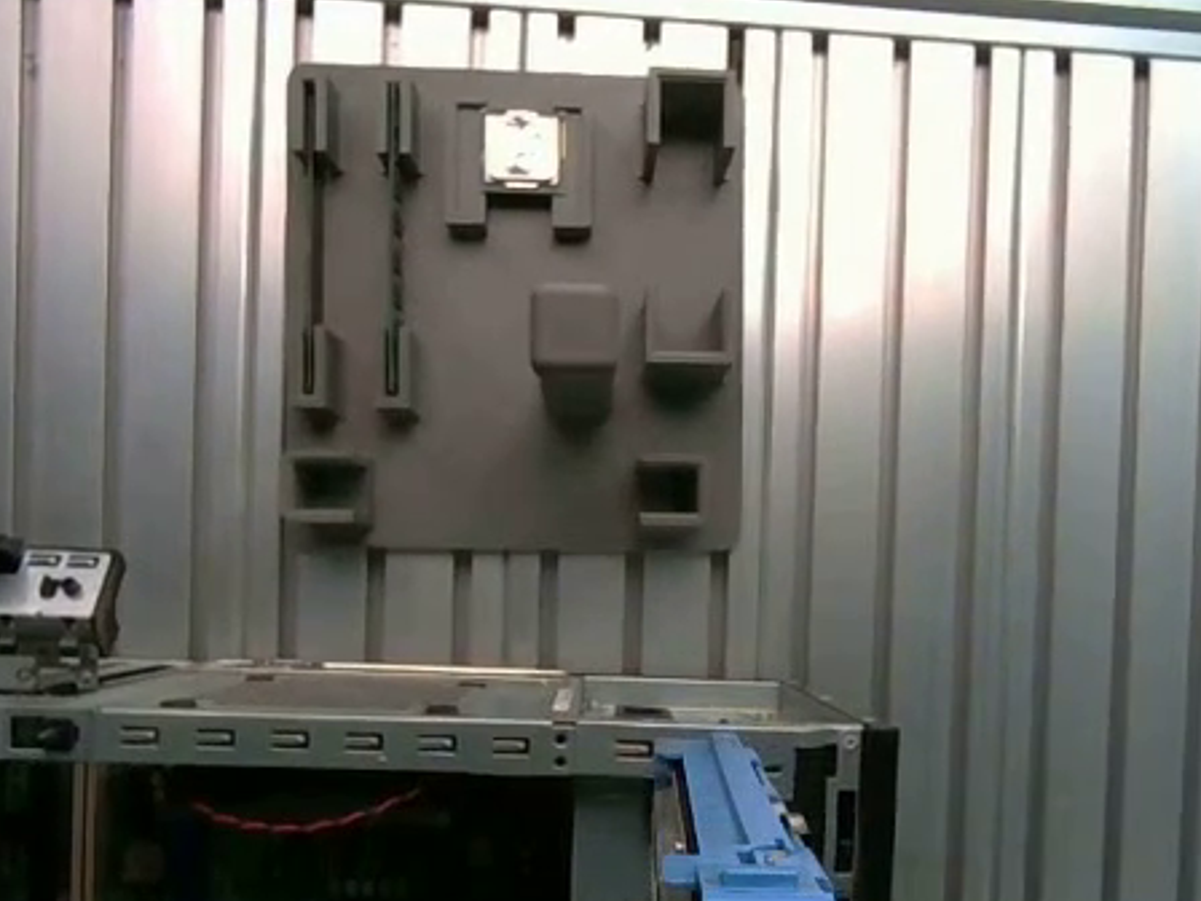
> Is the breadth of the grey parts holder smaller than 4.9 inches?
nope
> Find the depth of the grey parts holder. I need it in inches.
19.0
